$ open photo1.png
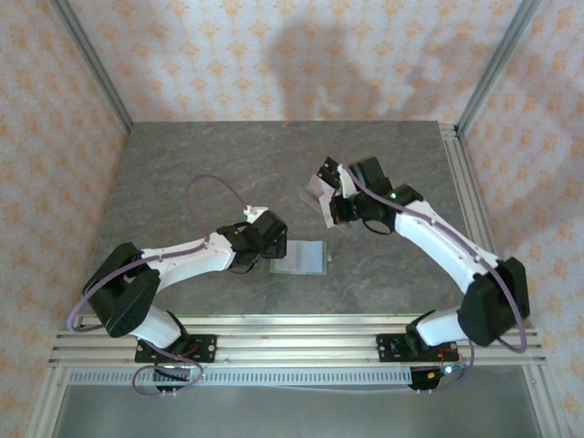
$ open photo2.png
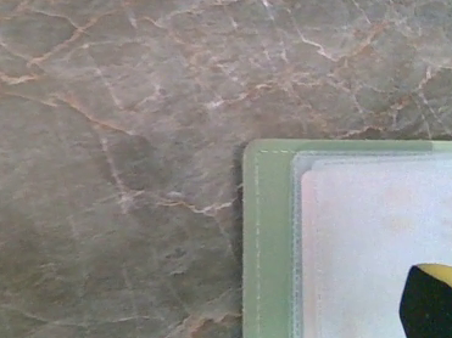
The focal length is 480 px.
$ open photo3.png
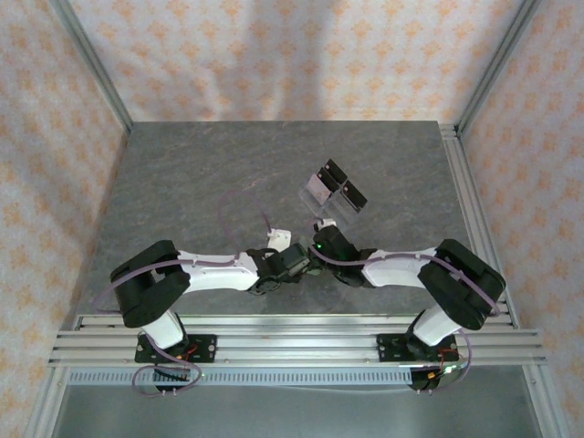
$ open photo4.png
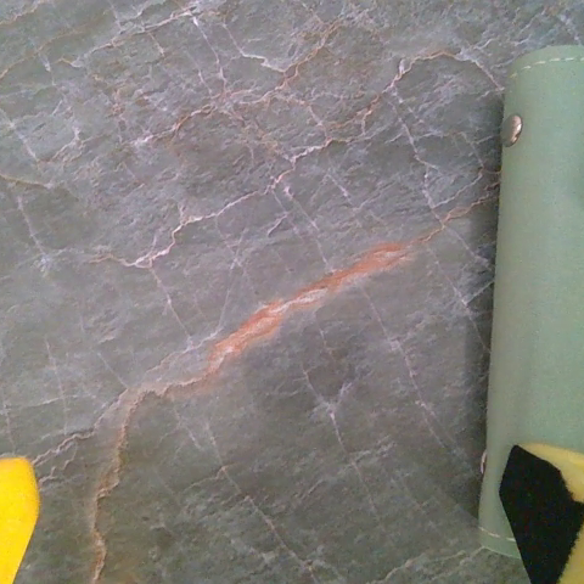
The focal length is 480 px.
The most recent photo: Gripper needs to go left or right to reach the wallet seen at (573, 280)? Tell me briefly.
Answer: Right, no doubt.
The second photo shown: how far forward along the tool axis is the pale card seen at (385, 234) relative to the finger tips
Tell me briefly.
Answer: Around 3.9 cm forward.
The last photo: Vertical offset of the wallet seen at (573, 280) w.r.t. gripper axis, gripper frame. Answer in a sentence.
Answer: It's 3.1 cm up.
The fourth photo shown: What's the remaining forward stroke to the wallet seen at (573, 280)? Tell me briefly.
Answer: 2.3 cm in the pointing direction.
